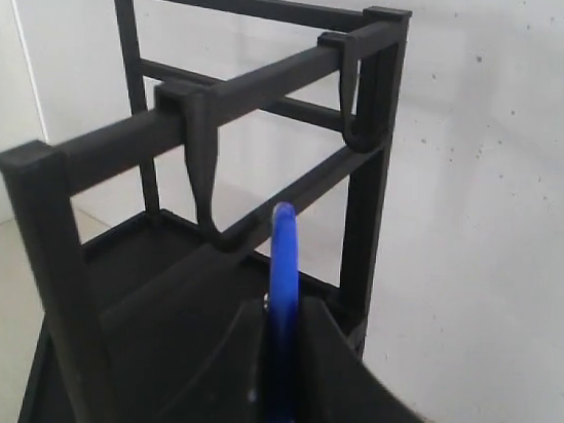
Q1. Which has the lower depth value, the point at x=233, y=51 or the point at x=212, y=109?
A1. The point at x=212, y=109

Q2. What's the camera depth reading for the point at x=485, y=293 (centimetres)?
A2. About 40.3 cm

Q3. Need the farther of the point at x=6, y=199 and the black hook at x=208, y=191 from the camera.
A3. The point at x=6, y=199

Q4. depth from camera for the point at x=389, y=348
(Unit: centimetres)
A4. About 49.8 cm

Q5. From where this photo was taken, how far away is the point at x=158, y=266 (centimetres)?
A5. About 42.4 cm

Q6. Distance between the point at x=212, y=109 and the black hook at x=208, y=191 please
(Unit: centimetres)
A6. About 2.7 cm

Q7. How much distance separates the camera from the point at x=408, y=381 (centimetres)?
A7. About 50.2 cm

